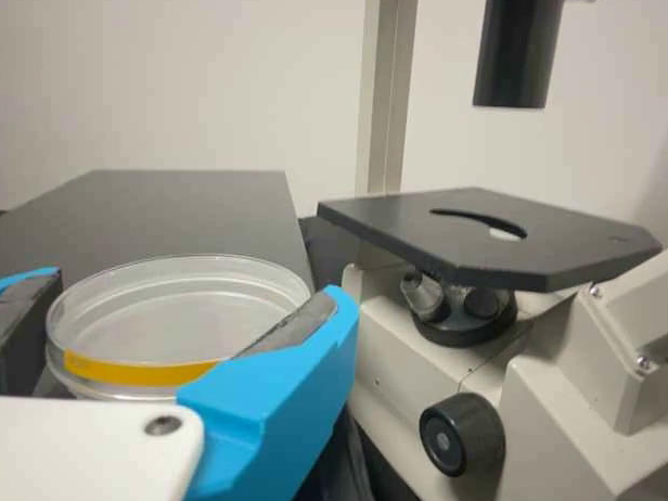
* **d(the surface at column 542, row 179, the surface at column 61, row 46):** 0.866 m
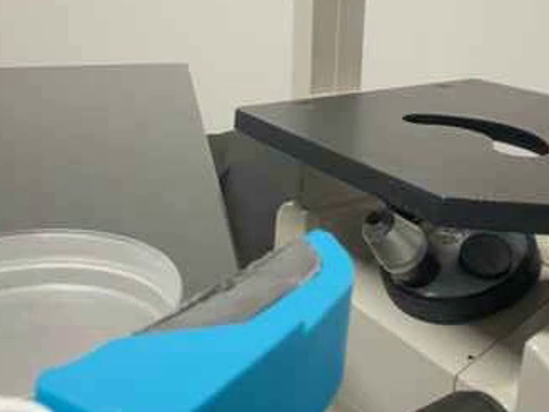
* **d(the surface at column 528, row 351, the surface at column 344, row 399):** 0.135 m
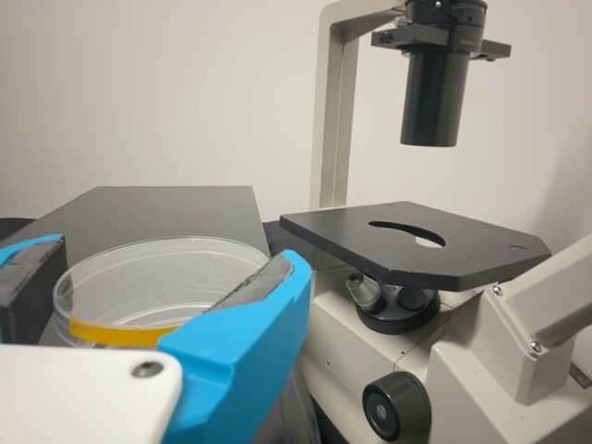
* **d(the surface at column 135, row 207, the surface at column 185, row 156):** 0.463 m
